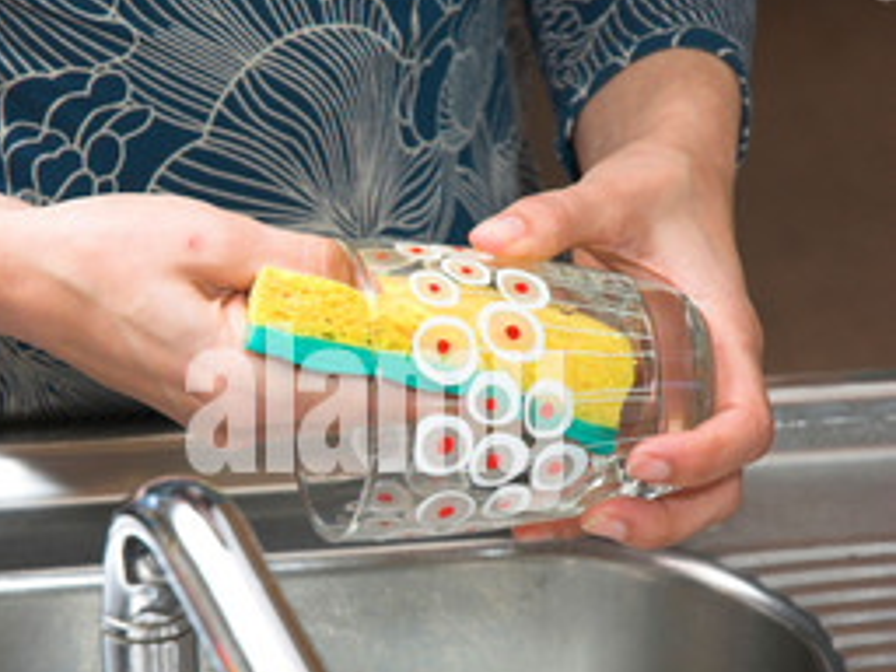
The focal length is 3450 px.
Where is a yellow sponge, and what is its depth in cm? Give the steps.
Position in the image: (407, 316)
Endpoints: (250, 306), (635, 369)
Size in the image = √((635 - 250)² + (369 - 306)²) = 390 px
Physical size ≈ 12.4 cm
Distance = focal length × physical size / size in the image = 3450 × 12.4 / 390 = 109.7 cm
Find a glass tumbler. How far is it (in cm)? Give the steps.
Position in the image: (477, 386)
Endpoints: (253, 348), (712, 376)
Size in the image = √((712 - 253)² + (376 - 348)²) = 460 px
Physical size ≈ 15.1 cm
Distance = focal length × physical size / size in the image = 3450 × 15.1 / 460 = 113.2 cm
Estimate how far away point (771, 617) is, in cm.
130.3
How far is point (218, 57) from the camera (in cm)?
137.1
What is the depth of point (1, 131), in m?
1.361
